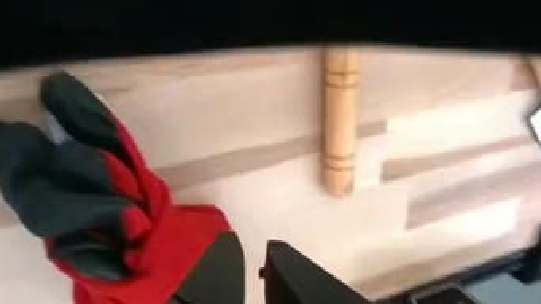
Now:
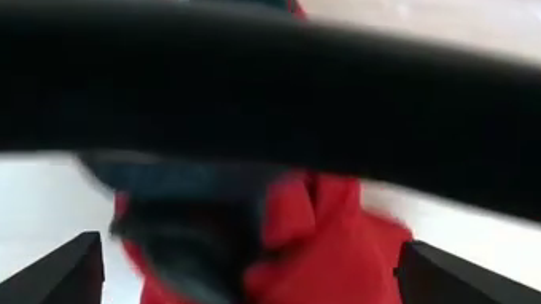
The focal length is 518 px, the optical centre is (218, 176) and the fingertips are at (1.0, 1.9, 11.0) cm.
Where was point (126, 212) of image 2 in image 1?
[51, 245]
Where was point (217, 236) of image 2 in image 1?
[106, 241]
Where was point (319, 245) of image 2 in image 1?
[157, 232]
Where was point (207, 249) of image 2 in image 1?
[101, 250]
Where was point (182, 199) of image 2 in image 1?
[80, 232]
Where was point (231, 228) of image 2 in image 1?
[111, 236]
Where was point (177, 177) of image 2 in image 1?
[74, 223]
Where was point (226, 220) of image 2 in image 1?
[108, 232]
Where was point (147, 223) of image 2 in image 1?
[65, 246]
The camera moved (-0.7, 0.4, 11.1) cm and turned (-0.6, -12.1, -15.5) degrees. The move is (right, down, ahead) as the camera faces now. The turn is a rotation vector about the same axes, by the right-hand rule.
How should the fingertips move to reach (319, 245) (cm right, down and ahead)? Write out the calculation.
Same point in image 1: (157, 232)
Lens distortion: small
With the camera's turn undone = (157, 232) rotated by (0.6, 12.1, 15.5) degrees = (254, 223)
Shift in x = 254 − 319 = -65 px
Pixels from centre = 254 − 218 = 36 px
Depth = (focal length × move right − pixels from centre × move ahead) / shift = (518 × (-0.7) − 36 × 11.1) / (-65) = (-362.6 − 399.6) / (-65) = -762.2 / (-65) = 11.7 cm
Right of the camera = (x − centre x) × depth / focal length = (319 − 218) × 11.7 / 518 = 2.3 cm
Down from the camera = (y − centre y) × depth / focal length = (245 − 176) × 11.7 / 518 = 1.6 cm
Offset = (right, down, depth) − fingertips = (2.3, 1.6, 11.7) − (1.0, 1.9, 11.0) = (1.3, -0.3, 0.7) cm
Between the fingers? maybe
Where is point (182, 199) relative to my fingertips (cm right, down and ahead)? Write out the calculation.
Same point in image 1: (80, 232)
Lens distortion: small
With the camera's turn undone = (80, 232) rotated by (0.6, 12.1, 15.5) degrees = (183, 202)
Shift in y = 202 − 199 = 3 px, too small to triangulate
Depth ≈ 10.6 cm
Right of the camera = (x − centre x) × depth / focal length = (182 − 218) × 10.6 / 518 = -0.7 cm
Down from the camera = (y − centre y) × depth / focal length = (199 − 176) × 10.6 / 518 = 0.5 cm
Offset = (right, down, depth) − fingertips = (-0.7, 0.5, 10.6) − (1.0, 1.9, 11.0) = (-1.7, -1.4, -0.4) cm
Between the fingers? maybe
